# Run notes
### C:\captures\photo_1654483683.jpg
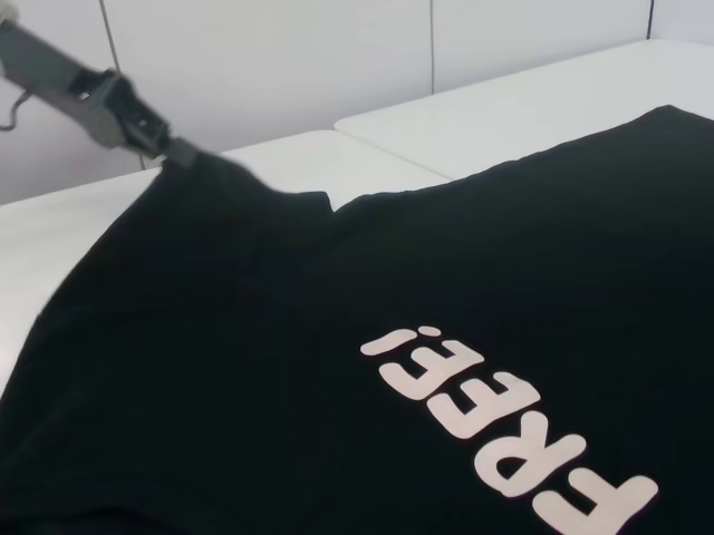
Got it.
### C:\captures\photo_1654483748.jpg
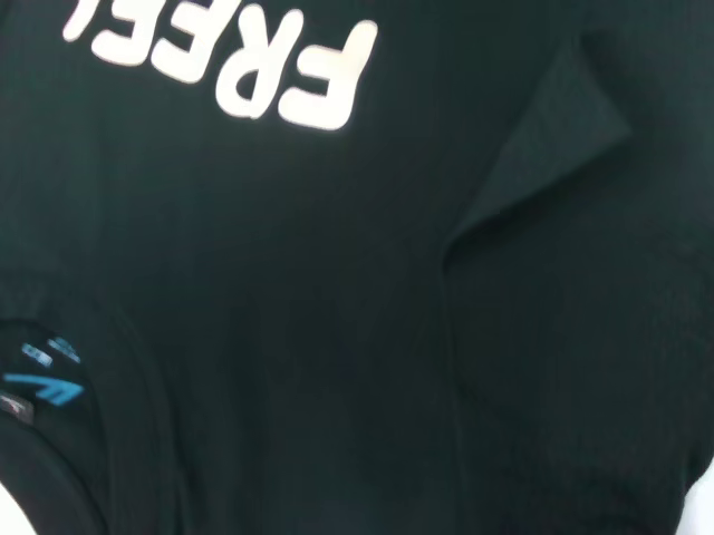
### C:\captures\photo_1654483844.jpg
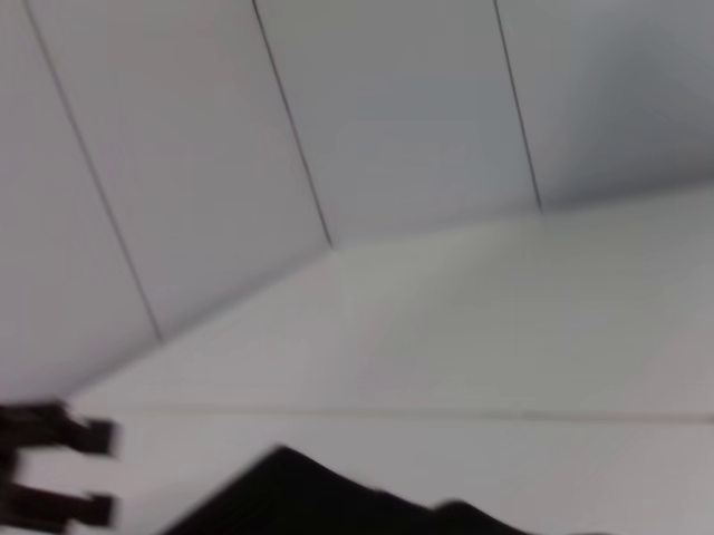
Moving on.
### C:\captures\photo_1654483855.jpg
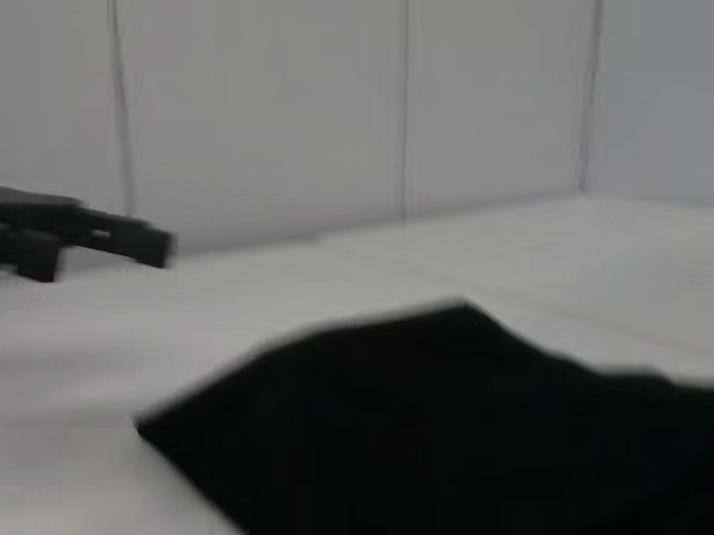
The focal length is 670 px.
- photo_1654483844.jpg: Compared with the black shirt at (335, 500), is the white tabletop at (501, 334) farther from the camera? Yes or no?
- yes
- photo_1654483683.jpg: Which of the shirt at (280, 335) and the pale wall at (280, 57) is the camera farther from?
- the pale wall
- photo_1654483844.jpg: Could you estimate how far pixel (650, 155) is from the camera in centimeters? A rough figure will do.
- 88 centimetres
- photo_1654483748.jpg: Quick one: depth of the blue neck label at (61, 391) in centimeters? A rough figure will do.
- 28 centimetres
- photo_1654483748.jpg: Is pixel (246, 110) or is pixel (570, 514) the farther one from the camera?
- pixel (246, 110)
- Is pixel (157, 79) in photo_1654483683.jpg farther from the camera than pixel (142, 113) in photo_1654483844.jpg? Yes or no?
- no
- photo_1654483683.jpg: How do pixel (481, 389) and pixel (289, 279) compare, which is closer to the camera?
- pixel (481, 389)
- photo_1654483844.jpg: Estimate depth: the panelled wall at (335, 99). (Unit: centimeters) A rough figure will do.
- 110 centimetres
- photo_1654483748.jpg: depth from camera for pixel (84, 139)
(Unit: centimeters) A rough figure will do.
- 32 centimetres
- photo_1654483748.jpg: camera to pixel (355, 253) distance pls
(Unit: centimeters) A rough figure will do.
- 25 centimetres
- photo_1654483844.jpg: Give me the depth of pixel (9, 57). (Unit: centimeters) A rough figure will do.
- 81 centimetres
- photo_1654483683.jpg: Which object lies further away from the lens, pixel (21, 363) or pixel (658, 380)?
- pixel (21, 363)
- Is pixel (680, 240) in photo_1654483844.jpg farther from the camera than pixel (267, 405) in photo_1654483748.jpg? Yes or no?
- yes
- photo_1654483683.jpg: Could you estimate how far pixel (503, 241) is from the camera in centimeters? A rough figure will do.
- 49 centimetres
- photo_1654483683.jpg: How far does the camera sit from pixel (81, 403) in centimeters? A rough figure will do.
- 36 centimetres
